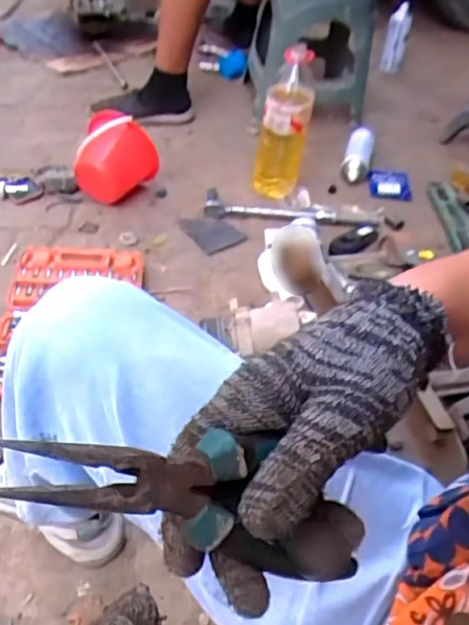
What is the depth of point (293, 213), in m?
1.357
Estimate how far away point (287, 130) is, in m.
1.286
